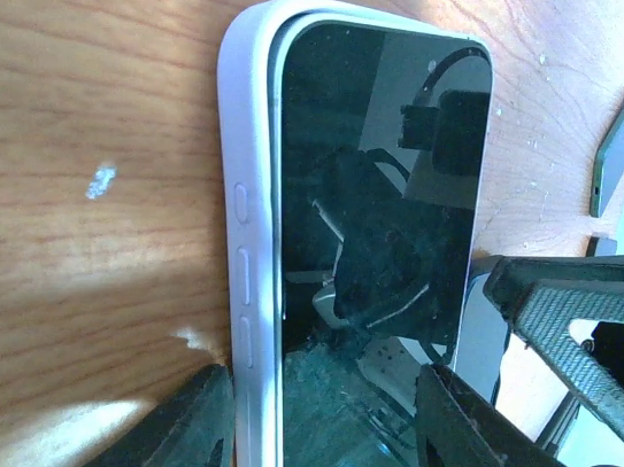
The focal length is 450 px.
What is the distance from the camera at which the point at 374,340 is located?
0.111 metres

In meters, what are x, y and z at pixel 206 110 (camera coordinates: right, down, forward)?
(-0.019, -0.022, 0.080)

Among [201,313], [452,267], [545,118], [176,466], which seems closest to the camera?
[176,466]

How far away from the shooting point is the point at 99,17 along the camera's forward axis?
0.064 metres

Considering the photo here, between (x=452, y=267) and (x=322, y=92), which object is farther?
(x=452, y=267)

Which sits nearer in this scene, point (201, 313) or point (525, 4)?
point (201, 313)

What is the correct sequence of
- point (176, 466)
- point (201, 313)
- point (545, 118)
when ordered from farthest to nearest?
1. point (545, 118)
2. point (201, 313)
3. point (176, 466)

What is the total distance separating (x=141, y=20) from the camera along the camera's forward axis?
6.8 centimetres

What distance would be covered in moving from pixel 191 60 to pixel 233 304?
4.6 centimetres

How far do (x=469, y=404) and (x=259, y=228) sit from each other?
0.150 feet

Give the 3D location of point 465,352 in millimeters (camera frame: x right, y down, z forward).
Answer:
(63, 49, 182)

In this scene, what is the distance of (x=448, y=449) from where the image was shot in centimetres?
7.6

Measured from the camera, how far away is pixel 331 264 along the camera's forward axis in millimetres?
94

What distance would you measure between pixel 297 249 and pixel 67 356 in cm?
4.2

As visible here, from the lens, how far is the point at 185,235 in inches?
3.26

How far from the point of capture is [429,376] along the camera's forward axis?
0.088 metres

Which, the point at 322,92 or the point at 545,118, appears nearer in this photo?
the point at 322,92

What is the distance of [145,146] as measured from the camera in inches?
2.88

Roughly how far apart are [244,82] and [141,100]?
1.6cm

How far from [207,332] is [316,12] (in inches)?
2.53

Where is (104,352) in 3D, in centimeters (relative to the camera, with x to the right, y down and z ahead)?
(-3.5, 2.0, 7.6)

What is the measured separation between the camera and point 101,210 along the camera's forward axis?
0.070 m

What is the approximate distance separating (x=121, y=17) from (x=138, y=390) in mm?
63
